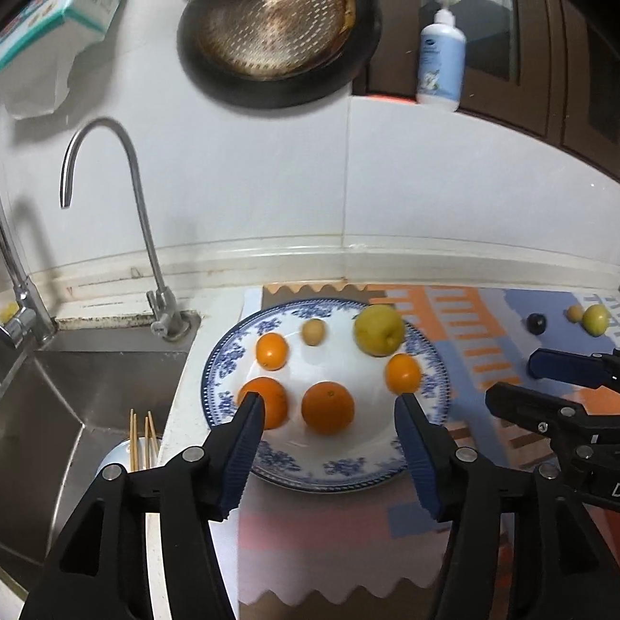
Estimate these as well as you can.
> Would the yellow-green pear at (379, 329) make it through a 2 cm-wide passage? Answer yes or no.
no
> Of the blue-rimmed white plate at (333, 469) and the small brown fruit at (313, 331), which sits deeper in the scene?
the small brown fruit
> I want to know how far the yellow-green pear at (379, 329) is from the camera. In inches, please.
roughly 10.3 in
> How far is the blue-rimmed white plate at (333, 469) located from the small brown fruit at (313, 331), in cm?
roughly 13.8 cm
